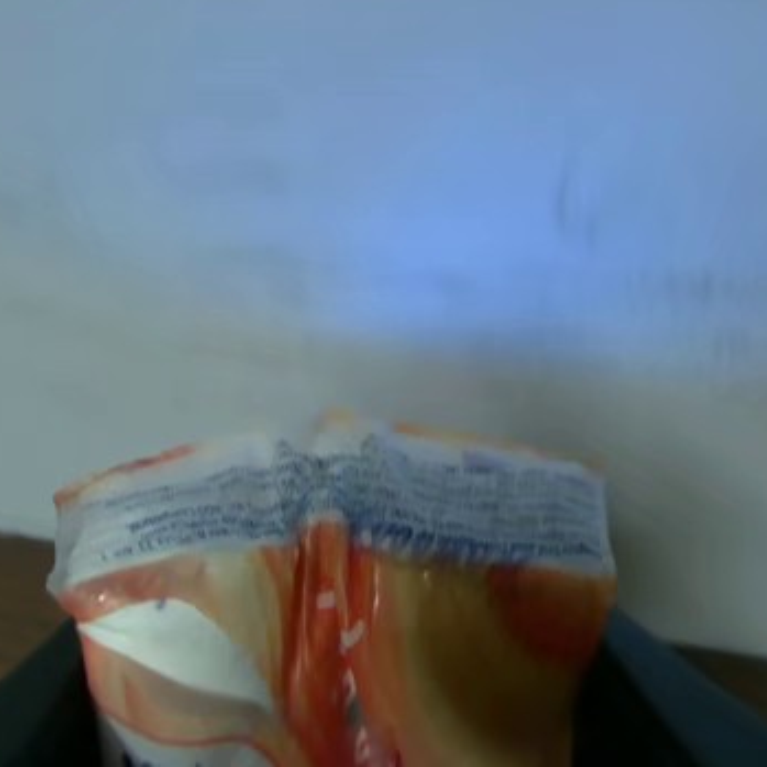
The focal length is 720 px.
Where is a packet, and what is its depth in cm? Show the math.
Location: (332, 590)
Opposite edges: (51, 590), (614, 590)
Apparent size = 614 - 51 = 563 px
Actual size: about 5.7 cm
Depth = focal length * actual size / apparent size = 720 * 5.7 / 563 = 7.3 cm
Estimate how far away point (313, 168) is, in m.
0.16
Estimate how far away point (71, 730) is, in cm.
7.0
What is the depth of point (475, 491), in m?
0.07
